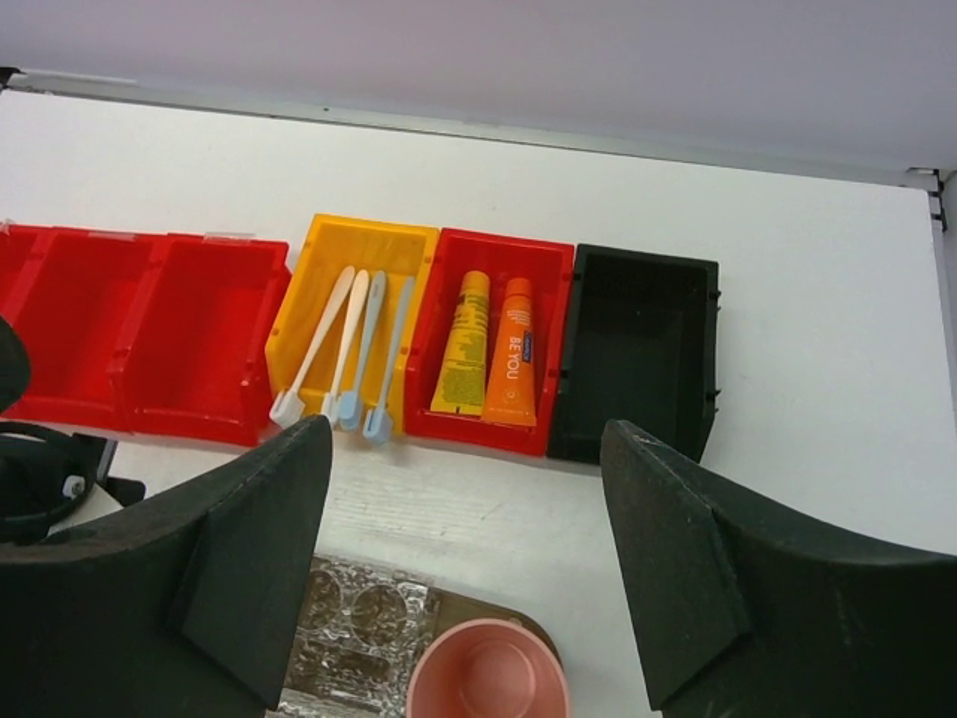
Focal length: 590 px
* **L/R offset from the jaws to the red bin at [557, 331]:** Right 6.9 cm.
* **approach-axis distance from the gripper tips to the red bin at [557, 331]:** 24.4 cm.
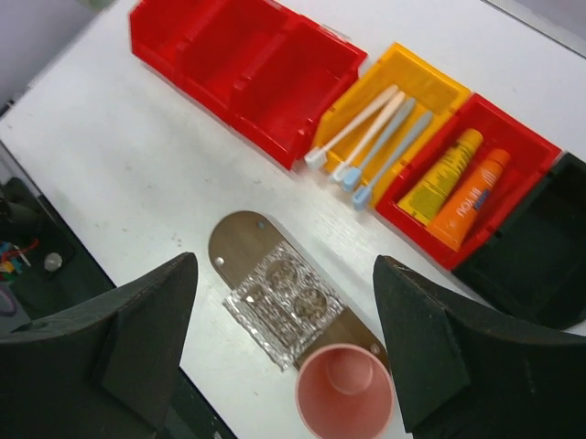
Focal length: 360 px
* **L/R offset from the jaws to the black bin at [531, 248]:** Right 30.7 cm.
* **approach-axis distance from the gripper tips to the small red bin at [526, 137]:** 25.8 cm.
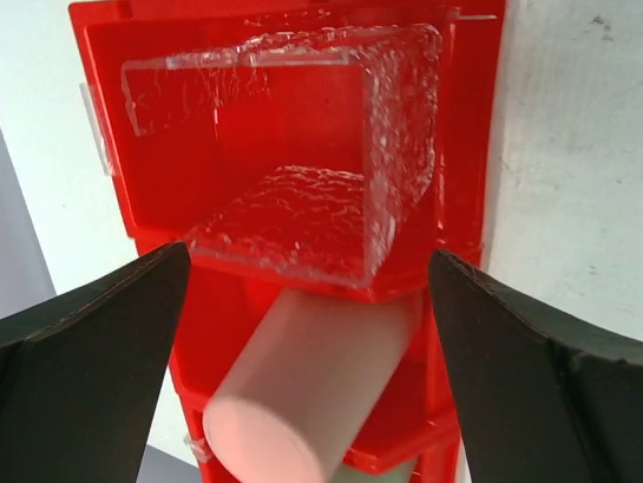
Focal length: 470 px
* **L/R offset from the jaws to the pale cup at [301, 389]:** Left 0.3 cm.
